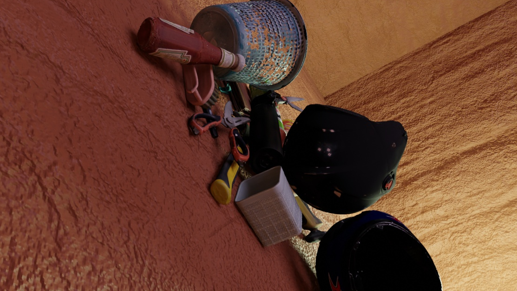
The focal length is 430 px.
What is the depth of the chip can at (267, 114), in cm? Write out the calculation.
Opposite edges: (270, 85), (269, 152)
Physical size parallel to the image plane ≈ 18.4 cm
Apparent size = √((270 - 269)² + (152 - 85)²) = 67 px
Distance from the camera = focal length · physical size / apparent size = 430 · 18.4 / 67 = 118.1 cm
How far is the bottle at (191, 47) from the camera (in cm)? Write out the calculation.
Opposite edges: (138, 30), (245, 66)
Physical size parallel to the image plane ≈ 19.8 cm
Apparent size = √((245 - 138)² + (66 - 30)²) = 113 px
Distance from the camera = focal length · physical size / apparent size = 430 · 19.8 / 113 = 75.3 cm
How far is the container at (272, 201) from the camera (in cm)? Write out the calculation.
Opposite edges: (253, 175), (284, 241)
Physical size parallel to the image plane ≈ 13.4 cm
Apparent size = √((284 - 253)² + (241 - 175)²) = 73 px
Distance from the camera = focal length · physical size / apparent size = 430 · 13.4 / 73 = 78.9 cm
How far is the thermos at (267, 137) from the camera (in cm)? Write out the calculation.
Opposite edges: (264, 93), (266, 170)
Physical size parallel to the image plane ≈ 16.6 cm
Apparent size = √((266 - 264)² + (170 - 93)²) = 77 px
Distance from the camera = focal length · physical size / apparent size = 430 · 16.6 / 77 = 92.7 cm
